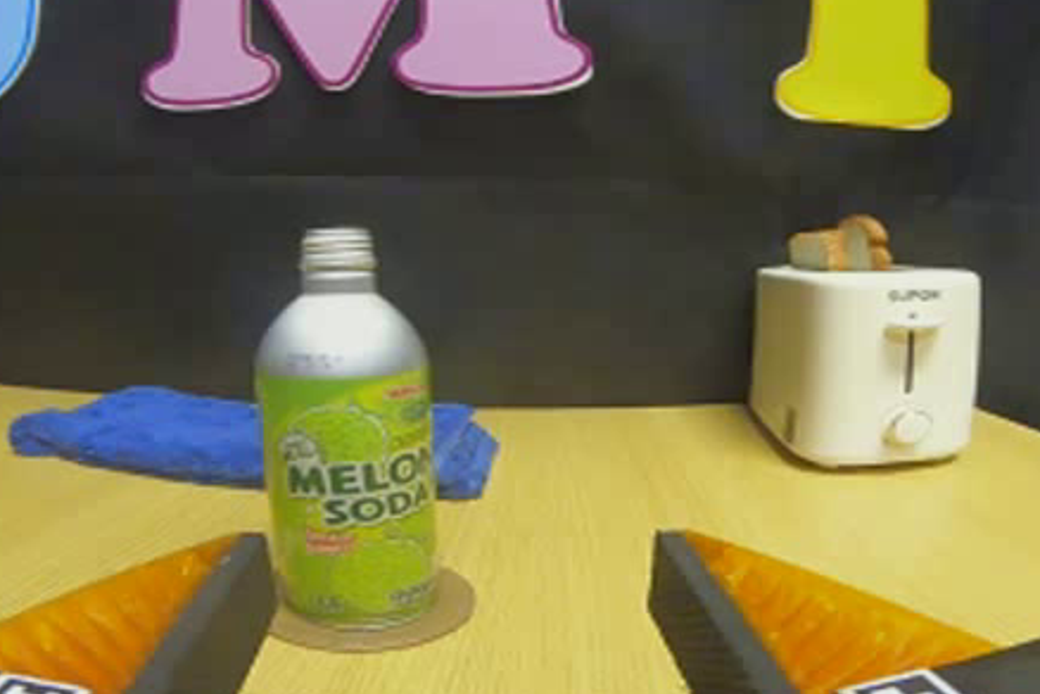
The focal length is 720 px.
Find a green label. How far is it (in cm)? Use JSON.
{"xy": [347, 426], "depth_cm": 24.0}
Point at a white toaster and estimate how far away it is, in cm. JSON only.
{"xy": [865, 331], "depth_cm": 38.4}
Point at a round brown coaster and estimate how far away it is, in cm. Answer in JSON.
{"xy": [452, 604], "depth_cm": 27.5}
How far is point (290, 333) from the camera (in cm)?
24.7
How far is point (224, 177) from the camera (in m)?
0.551
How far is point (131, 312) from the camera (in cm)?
58.9
